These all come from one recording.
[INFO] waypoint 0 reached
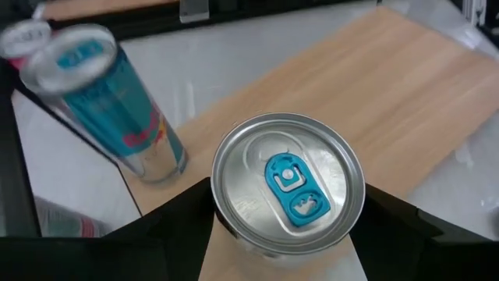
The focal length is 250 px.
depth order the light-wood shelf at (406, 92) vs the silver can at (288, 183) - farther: the light-wood shelf
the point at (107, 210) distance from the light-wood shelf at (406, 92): 35.7 cm
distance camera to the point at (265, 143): 9.4 cm
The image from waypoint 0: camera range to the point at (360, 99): 27.1 cm
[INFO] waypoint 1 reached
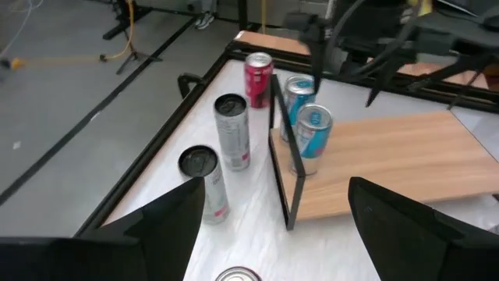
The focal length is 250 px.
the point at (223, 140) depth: 44.8 cm
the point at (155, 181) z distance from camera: 50.8 cm
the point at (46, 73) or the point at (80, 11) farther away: the point at (80, 11)
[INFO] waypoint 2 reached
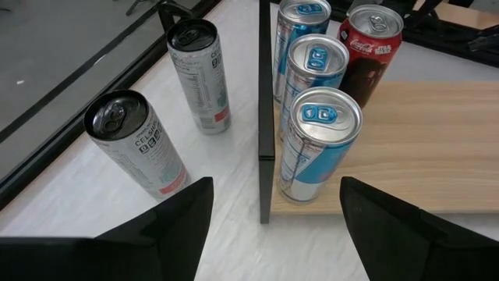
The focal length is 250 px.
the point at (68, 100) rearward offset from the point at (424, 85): 116.1 cm
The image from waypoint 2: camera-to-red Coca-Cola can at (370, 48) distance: 24.7 cm
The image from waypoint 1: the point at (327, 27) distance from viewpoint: 31.1 cm
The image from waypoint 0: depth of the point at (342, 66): 30.2 cm
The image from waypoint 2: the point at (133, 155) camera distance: 22.0 cm
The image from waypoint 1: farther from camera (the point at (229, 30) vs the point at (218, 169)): the point at (229, 30)
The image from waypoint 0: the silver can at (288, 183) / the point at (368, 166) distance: 17.0 cm
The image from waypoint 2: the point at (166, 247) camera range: 6.2 cm
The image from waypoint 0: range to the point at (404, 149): 23.5 cm
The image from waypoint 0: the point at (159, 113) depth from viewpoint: 19.1 cm
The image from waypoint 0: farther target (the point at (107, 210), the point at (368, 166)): the point at (107, 210)
